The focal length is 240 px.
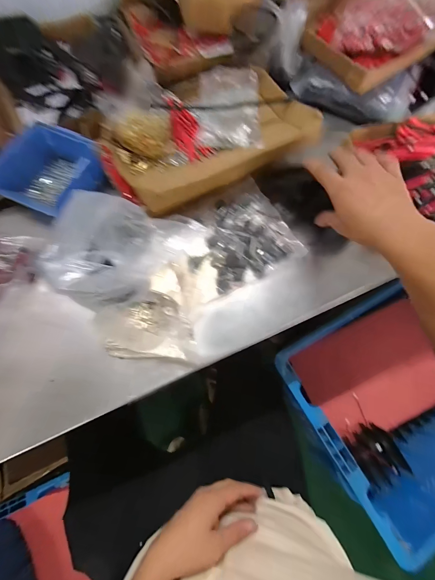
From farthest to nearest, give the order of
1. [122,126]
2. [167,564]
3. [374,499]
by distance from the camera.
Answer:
1. [374,499]
2. [122,126]
3. [167,564]

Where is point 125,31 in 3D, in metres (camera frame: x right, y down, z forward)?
(-0.202, -0.567, 0.537)

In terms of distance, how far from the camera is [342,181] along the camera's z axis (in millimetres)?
293

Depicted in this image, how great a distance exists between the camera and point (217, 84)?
0.445 m

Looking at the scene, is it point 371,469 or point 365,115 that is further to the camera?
point 371,469

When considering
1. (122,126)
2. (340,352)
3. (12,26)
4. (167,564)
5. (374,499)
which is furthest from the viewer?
(340,352)

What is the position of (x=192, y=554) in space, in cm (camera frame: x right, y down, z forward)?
(-3.0, 31.6, 29.1)

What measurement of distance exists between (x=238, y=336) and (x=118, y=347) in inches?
6.60

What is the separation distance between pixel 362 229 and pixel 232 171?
20.6 centimetres

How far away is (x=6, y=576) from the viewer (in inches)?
32.45

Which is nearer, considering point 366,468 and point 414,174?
point 414,174

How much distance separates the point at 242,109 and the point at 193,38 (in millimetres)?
256

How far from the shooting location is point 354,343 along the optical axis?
69.6cm

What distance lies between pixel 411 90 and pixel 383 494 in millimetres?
870

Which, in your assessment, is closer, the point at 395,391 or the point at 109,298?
the point at 109,298

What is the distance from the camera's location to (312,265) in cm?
41.9

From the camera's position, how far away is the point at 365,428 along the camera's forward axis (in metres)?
0.641

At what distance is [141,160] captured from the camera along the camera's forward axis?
0.438 m

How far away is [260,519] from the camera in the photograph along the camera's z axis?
13.52 inches

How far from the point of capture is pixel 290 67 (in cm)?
51.1

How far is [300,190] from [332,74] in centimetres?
28.6

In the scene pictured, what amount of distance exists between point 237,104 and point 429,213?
15.10 inches

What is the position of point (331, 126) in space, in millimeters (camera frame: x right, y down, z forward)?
(231, -333, 496)
